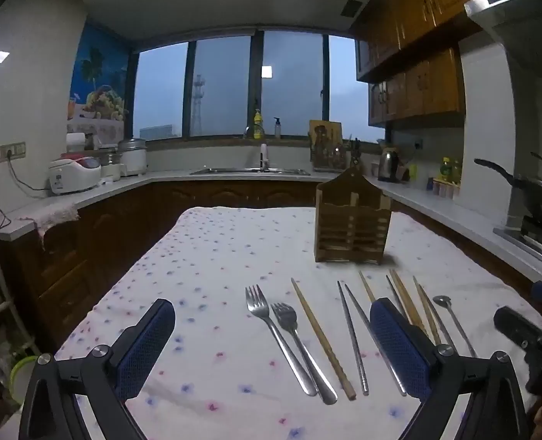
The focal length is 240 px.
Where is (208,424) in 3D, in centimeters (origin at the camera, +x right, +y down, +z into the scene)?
(-5.0, 16.3, 13.4)

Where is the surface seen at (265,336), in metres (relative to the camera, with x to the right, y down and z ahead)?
(-0.007, 0.130, 0.247)

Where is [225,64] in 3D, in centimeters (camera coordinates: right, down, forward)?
(-44.9, -156.9, 201.8)

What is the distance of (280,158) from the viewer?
6.954 feet

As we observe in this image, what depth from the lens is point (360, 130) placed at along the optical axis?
2.163 metres

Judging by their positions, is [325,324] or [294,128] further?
[294,128]

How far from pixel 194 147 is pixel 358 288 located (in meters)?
2.146

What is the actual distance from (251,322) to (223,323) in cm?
3.5

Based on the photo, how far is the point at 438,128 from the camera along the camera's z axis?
1370 millimetres

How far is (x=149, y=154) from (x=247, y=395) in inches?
97.82

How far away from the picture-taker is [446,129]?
1.286m

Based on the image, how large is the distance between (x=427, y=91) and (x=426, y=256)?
1.269 metres

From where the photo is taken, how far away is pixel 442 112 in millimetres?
989

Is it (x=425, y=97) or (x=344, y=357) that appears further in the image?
(x=425, y=97)

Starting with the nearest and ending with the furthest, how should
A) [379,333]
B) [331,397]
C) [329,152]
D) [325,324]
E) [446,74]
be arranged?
1. [379,333]
2. [331,397]
3. [325,324]
4. [446,74]
5. [329,152]

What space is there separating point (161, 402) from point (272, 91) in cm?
243.0

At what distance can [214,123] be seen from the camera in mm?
2195

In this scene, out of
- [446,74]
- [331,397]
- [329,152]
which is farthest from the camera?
[329,152]

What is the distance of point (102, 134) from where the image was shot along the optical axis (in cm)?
182.3

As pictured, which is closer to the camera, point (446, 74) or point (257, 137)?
point (446, 74)

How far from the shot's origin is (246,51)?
6.453 feet

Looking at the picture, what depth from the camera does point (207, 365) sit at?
199 millimetres

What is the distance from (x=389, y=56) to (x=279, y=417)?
1914 millimetres
